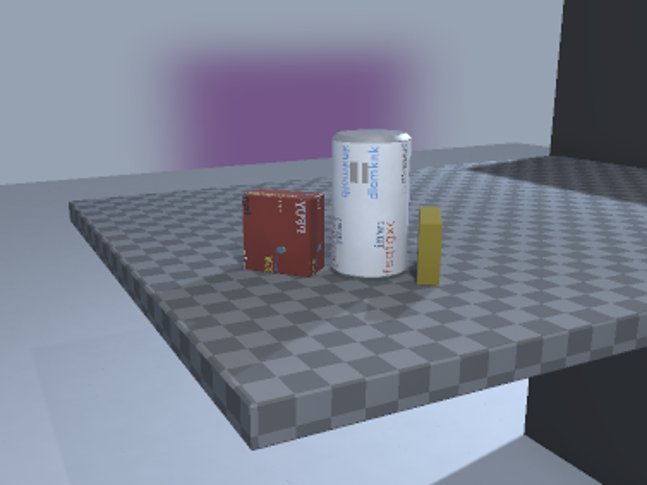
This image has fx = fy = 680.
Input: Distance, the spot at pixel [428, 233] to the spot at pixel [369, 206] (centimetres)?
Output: 5.2
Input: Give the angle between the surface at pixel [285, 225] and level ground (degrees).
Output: 90
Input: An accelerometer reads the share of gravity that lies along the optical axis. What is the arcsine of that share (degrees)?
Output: 15
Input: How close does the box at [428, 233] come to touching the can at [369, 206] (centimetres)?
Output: 0.9
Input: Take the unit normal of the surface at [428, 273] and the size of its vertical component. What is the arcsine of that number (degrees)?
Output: 0
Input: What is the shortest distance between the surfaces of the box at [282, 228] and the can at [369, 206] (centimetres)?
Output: 0.7
